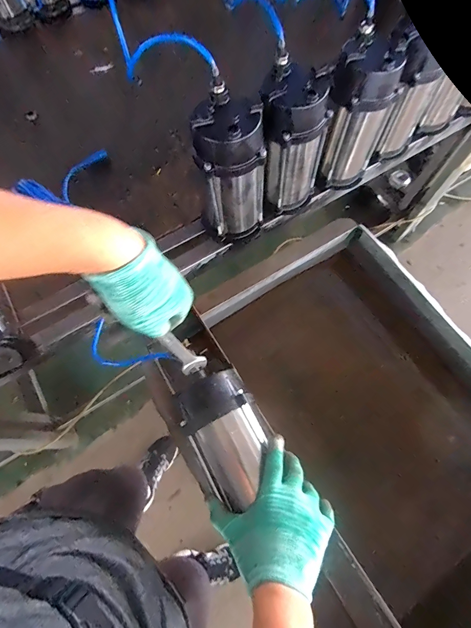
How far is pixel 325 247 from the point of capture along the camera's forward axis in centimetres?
72.7

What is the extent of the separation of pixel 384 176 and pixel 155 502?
1732mm

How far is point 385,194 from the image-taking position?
1.55 metres

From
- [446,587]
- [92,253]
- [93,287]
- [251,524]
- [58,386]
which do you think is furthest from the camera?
[58,386]

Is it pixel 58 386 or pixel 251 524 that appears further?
pixel 58 386

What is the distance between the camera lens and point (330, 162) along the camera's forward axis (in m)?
0.69

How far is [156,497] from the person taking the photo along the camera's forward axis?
1.20 metres

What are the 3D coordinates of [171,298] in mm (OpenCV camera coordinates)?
(-60, -14, 300)

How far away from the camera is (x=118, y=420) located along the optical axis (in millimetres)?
1301

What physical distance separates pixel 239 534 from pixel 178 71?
976 millimetres

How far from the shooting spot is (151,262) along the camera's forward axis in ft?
0.90

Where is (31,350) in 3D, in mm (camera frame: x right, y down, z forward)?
(-363, 65, 566)

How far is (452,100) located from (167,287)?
2.867ft

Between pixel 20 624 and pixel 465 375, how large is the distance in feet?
2.67

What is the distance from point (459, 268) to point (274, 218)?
1.26 metres

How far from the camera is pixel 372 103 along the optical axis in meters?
0.57

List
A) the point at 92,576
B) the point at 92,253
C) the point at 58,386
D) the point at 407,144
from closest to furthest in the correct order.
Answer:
the point at 92,253
the point at 92,576
the point at 407,144
the point at 58,386

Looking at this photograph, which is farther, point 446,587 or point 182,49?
point 182,49

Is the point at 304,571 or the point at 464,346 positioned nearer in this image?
the point at 304,571

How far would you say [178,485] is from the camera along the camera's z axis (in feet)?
4.03

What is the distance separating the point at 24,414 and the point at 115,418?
1.070 ft

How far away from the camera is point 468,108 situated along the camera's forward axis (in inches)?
31.20

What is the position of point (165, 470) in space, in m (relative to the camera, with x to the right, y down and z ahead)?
(-0.269, 0.602, 1.225)
